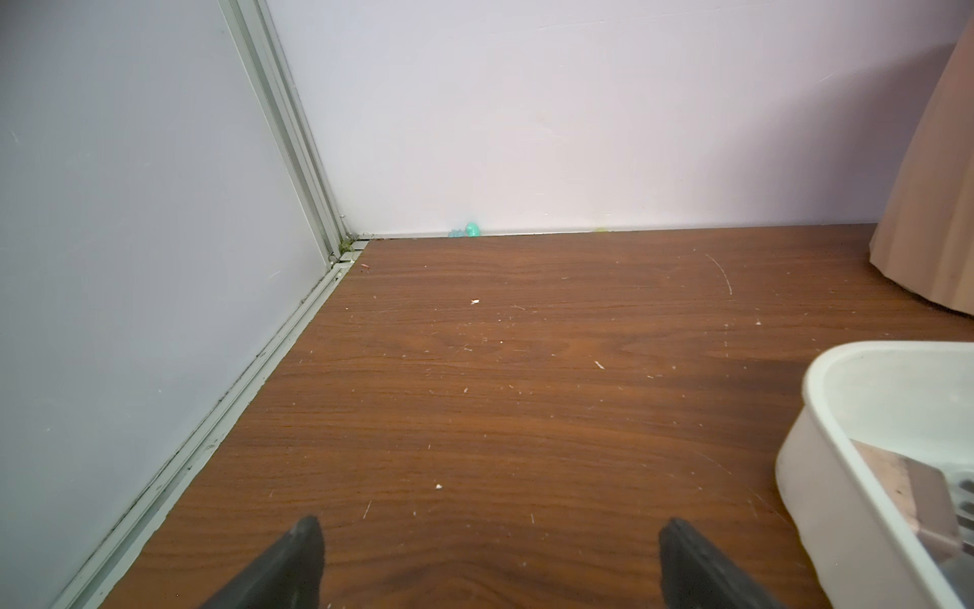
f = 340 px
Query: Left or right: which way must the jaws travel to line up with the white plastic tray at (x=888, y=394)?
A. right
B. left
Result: A.
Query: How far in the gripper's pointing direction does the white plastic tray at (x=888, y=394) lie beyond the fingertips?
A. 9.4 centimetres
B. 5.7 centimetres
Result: A.
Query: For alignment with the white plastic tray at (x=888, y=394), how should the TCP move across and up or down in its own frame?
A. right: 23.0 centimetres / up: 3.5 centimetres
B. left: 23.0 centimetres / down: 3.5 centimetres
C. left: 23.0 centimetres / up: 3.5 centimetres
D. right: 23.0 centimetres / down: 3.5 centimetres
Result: D.
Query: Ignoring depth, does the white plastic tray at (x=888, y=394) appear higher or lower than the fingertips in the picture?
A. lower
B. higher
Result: B.
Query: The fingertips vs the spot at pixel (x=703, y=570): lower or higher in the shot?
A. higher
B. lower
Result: A.
